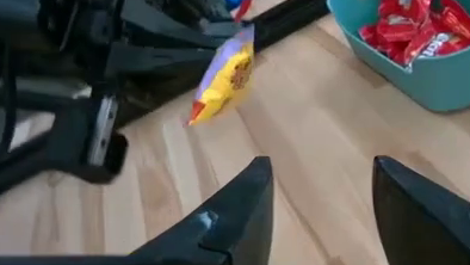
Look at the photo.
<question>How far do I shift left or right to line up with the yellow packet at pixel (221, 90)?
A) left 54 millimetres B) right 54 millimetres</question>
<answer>A) left 54 millimetres</answer>
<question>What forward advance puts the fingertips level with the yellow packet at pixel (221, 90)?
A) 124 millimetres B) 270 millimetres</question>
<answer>A) 124 millimetres</answer>
